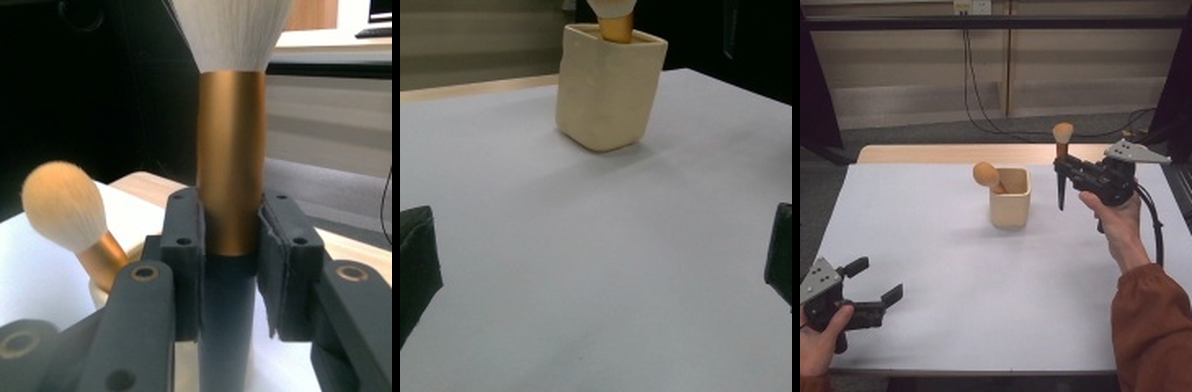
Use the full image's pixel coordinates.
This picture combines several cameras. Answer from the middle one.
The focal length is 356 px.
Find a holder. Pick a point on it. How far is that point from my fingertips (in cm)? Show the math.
Where the fingertips would meet: at (597, 219), depth ~ 11.4 cm
Holder: at (610, 87), depth ~ 32.0 cm
Ahead = object depth - fingertip depth = 32.0 - 11.4 = 20.6 cm
Right of the fingertips ~ 2.9 cm
Down from the fingertips ~ -10.6 cm
Straight-line distance = sqrt(ahead**2 + right**2 + down**2) = sqrt(20.6**2 + 2.9**2 + (-10.6)**2) = 23.3 cm
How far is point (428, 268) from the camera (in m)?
0.086
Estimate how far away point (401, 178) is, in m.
0.290
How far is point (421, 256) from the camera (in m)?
0.084
